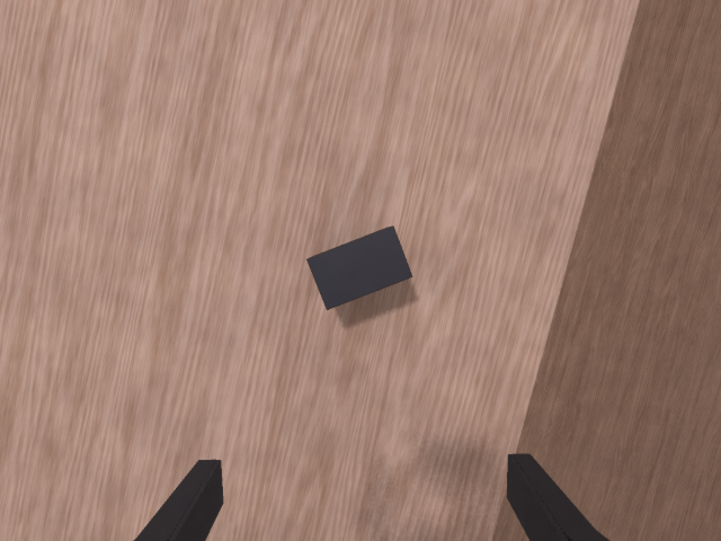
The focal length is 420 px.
What distance is there between the spot at pixel column 80, row 357 and the box near column 359, row 267? No need to be exact. Say it as you would aloud.
Answer: Twenty-eight centimetres
What depth does the camera see the box near column 359, row 267 at? No need to be exact. Say it as you would aloud.
Answer: Thirty-two centimetres
How much distance separates the camera from the spot at pixel column 80, row 357? No need to be exact. Say it as you would aloud.
Answer: Thirty-nine centimetres
Find the depth of the spot at pixel column 19, row 458. No need to be exact. Say it as you would aloud.
Answer: Thirty-nine centimetres
What is the depth value of the spot at pixel column 273, row 337? No need to be exact. Say it as you would aloud.
Answer: Thirty-nine centimetres
